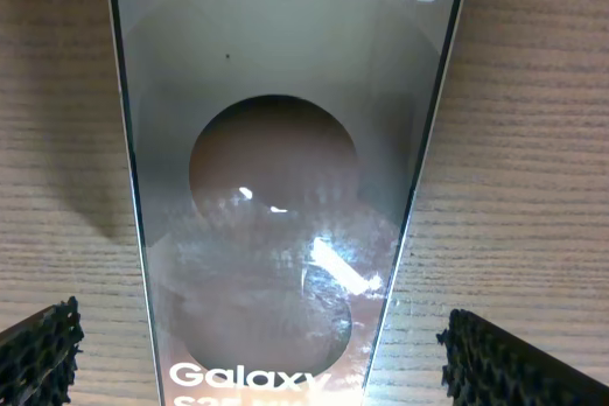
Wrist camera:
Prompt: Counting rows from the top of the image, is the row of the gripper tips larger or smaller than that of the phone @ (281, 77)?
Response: larger

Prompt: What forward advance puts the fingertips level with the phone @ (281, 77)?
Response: 3.3cm

